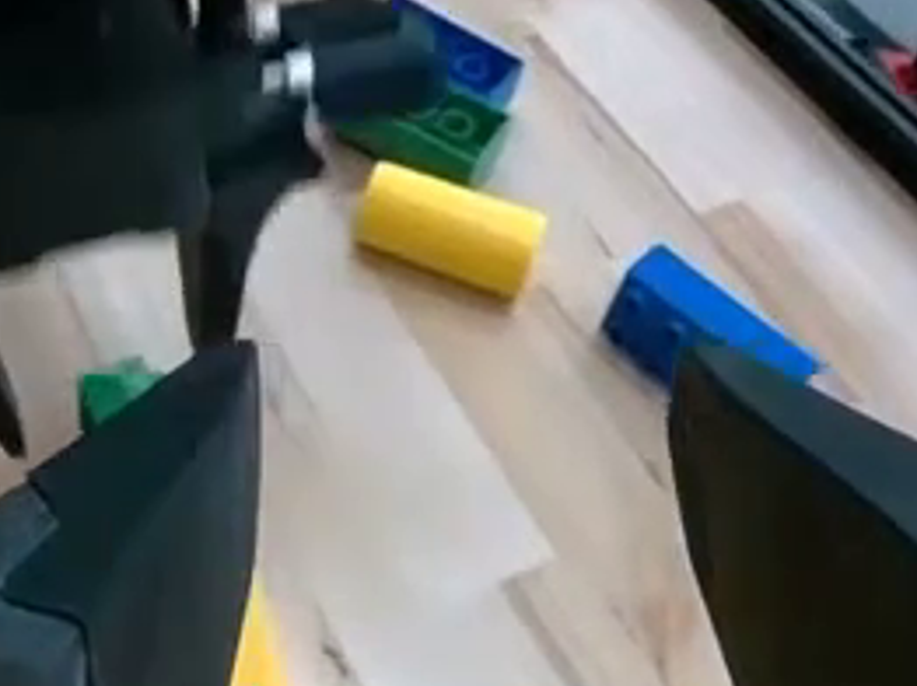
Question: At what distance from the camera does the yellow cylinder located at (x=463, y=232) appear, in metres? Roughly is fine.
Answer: 0.38

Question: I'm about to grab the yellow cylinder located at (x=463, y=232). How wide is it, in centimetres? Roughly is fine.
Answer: 3

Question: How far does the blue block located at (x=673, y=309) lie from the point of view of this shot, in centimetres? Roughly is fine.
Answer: 36

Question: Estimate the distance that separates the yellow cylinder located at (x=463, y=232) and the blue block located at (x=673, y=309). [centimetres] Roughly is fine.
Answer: 7

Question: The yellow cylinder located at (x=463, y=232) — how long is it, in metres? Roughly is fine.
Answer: 0.06

